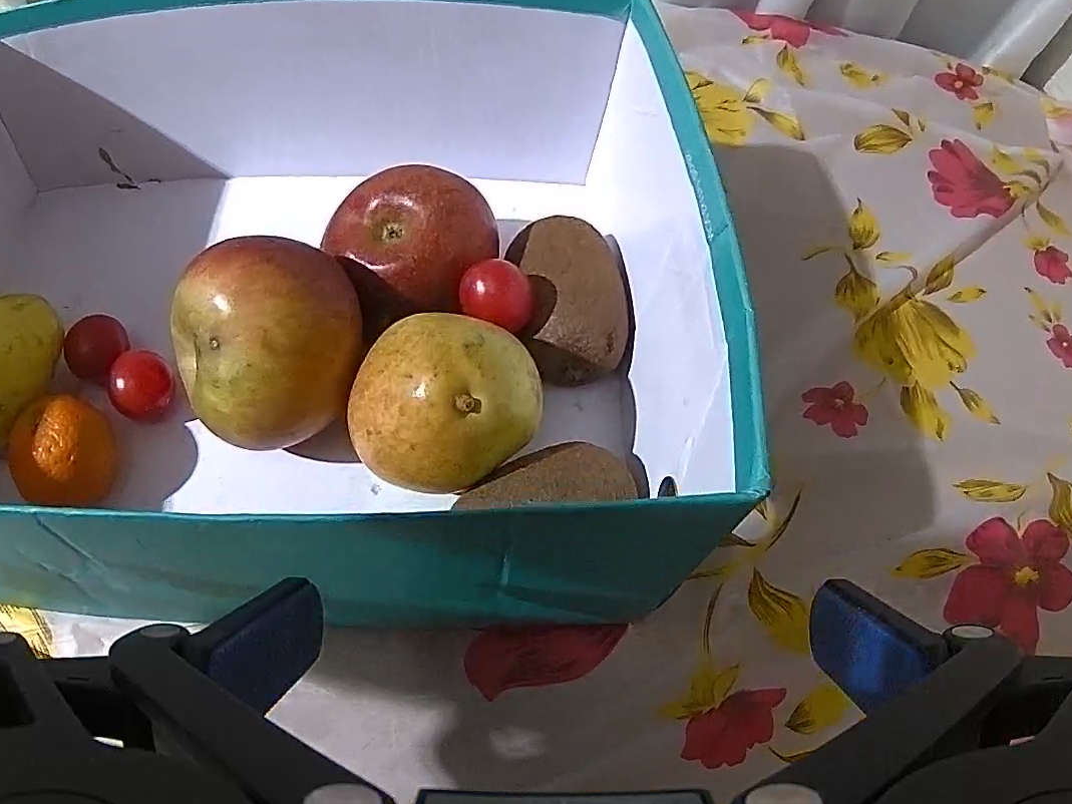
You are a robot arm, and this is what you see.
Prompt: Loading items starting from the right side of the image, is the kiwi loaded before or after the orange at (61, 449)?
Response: before

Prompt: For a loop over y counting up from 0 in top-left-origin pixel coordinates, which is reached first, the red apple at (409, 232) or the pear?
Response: the red apple

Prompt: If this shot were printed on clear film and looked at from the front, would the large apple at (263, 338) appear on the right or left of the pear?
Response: left

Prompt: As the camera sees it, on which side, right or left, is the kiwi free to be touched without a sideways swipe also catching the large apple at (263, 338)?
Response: right

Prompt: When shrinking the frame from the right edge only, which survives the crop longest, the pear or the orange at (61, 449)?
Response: the orange

